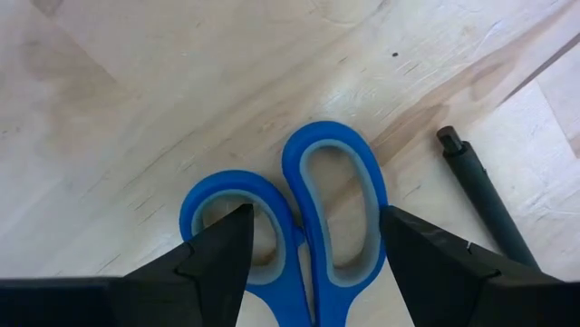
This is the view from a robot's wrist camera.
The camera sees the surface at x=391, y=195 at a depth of 116 millimeters.
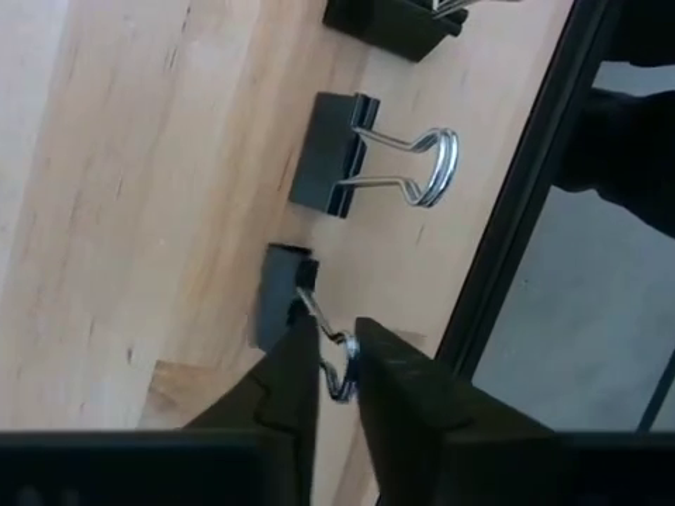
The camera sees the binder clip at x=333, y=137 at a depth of 129 millimeters.
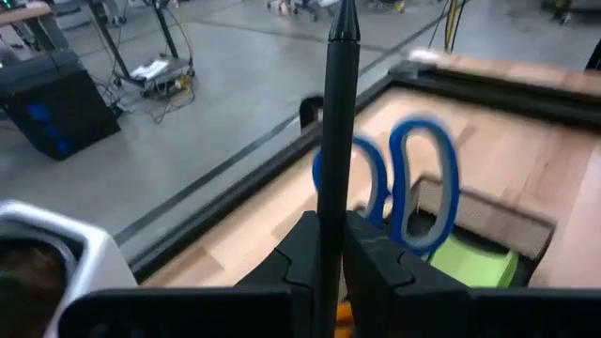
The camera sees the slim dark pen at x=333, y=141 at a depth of 99 millimeters.
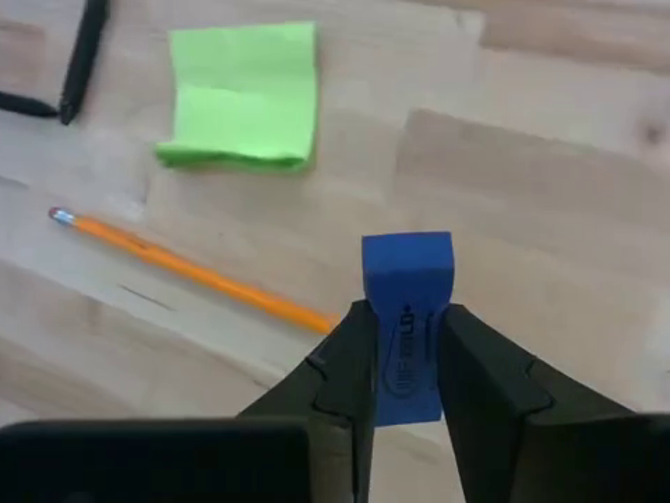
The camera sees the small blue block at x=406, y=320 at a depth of 100 millimeters.
